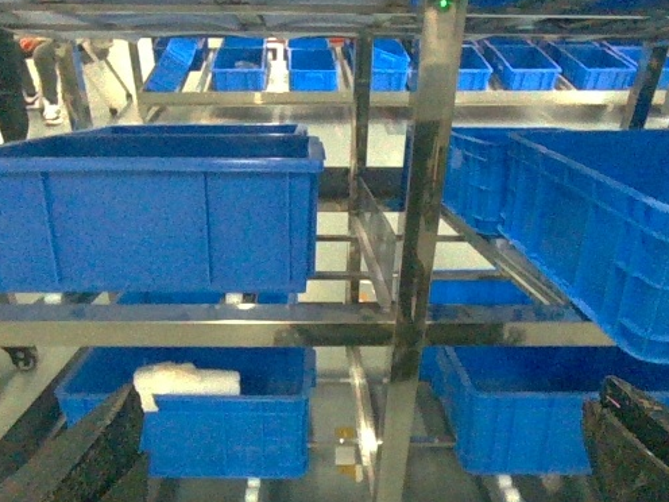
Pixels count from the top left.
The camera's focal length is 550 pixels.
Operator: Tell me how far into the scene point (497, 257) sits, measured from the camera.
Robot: Approximately 937 millimeters
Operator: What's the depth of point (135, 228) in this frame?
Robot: Approximately 663 millimeters
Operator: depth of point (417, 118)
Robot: Approximately 542 millimeters
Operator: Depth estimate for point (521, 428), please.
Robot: Approximately 933 millimeters
